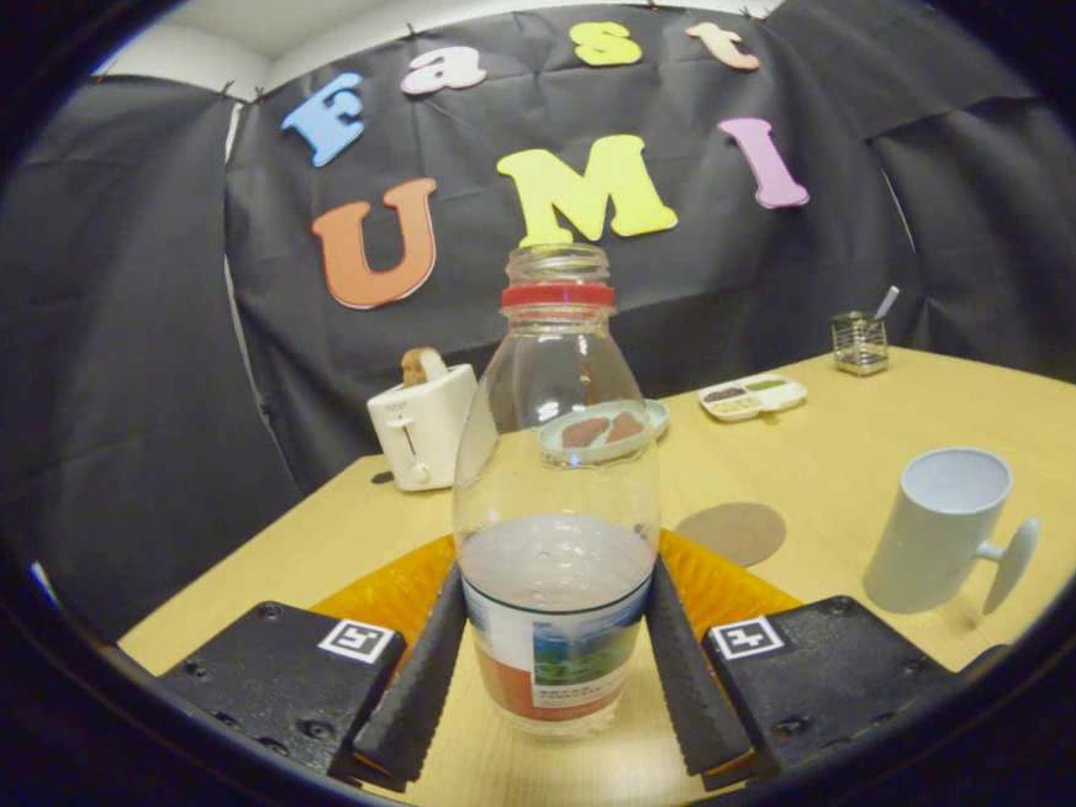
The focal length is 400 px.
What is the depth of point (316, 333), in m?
0.812
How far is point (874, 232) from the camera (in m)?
0.749
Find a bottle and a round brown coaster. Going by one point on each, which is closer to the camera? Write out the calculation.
Bottle: at (555, 463), depth ≈ 9.2 cm
Round brown coaster: at (742, 531), depth ≈ 27.6 cm
Comparison: 9.2 < 27.6
Closer to the camera: bottle
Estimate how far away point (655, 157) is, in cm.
76.5
